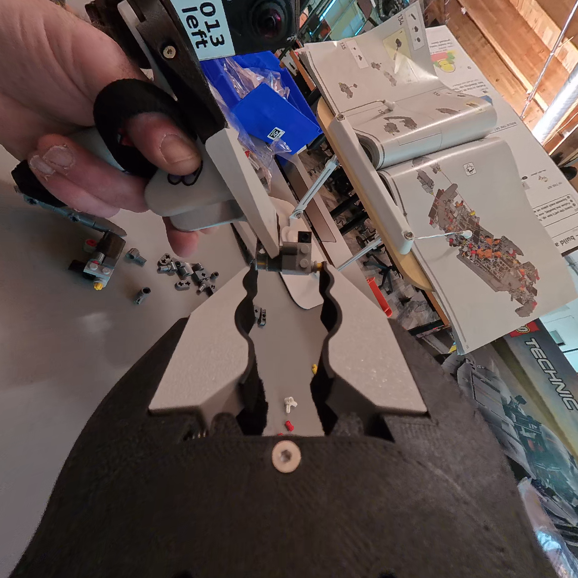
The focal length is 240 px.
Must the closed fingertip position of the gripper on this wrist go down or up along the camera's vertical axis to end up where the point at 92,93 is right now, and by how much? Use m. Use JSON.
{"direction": "up", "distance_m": 0.080}

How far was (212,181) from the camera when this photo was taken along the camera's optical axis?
127 mm

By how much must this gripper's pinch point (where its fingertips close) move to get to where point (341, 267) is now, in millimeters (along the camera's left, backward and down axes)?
(-88, -256, -21)

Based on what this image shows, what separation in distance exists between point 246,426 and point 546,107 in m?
6.422

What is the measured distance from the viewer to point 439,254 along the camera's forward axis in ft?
1.002

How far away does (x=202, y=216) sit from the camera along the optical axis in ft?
0.497

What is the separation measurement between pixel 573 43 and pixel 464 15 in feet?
10.801

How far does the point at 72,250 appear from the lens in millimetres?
185

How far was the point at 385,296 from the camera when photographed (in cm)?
350.8

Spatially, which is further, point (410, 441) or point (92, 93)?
point (92, 93)

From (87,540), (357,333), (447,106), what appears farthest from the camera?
(447,106)

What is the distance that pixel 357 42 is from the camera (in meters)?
0.382

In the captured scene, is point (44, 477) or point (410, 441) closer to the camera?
point (410, 441)

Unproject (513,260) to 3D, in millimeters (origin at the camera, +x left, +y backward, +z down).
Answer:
(-290, -313, -36)

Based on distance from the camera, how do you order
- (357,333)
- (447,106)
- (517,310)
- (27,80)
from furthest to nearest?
(447,106), (517,310), (27,80), (357,333)

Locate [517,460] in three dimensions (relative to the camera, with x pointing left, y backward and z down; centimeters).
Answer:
(-40.1, -42.6, 30.1)

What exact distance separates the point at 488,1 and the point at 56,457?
734.5 centimetres

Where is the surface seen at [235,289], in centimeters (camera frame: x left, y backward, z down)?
(2.4, -10.7, 0.0)

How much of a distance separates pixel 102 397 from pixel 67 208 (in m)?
0.140

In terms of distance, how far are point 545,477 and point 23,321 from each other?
70.7cm

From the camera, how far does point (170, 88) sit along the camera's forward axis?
121 mm

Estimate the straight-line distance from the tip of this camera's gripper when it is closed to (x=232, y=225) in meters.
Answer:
0.219

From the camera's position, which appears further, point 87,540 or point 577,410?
point 577,410

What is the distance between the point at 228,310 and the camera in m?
0.094

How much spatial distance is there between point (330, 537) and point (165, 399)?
0.157 ft

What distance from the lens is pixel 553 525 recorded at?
0.359m

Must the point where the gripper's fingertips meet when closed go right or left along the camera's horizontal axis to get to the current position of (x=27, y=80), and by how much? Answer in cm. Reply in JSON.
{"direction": "left", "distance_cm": 12.3}
